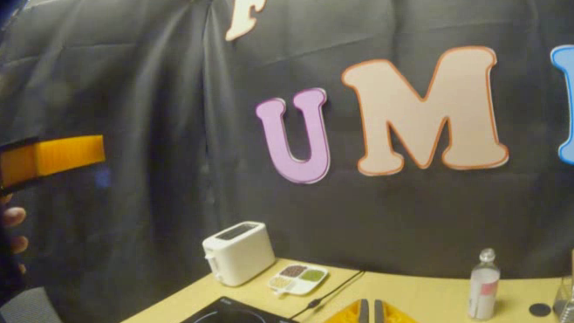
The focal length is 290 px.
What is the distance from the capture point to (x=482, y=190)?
1.689 ft

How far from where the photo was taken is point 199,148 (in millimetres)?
1124

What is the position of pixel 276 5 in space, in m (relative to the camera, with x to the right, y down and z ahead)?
(-0.084, -0.599, 0.828)

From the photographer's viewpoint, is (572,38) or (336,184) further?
(336,184)

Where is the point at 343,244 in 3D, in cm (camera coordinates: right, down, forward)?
(15.7, 27.7, 77.4)

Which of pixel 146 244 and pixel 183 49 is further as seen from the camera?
pixel 183 49

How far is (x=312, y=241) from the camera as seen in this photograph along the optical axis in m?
0.840

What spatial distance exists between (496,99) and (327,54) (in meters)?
0.453

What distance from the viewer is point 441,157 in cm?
56.3

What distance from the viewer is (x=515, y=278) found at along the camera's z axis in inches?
18.68

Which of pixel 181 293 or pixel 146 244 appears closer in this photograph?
pixel 181 293

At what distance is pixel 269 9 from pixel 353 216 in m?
0.824

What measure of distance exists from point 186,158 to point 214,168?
130mm

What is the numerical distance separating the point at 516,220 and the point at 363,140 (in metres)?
0.448

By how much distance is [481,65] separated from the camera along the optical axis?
1.535ft

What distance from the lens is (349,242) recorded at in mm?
759

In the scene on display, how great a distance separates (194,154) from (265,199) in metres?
0.403

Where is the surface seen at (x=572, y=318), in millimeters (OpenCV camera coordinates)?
(517, 346, 233)

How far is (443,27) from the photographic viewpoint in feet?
1.664

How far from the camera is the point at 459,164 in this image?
53.8 cm

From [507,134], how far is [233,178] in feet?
2.878

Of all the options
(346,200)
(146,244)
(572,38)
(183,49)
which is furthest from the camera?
(183,49)

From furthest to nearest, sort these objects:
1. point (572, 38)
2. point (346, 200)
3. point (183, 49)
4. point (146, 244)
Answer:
point (183, 49)
point (146, 244)
point (346, 200)
point (572, 38)
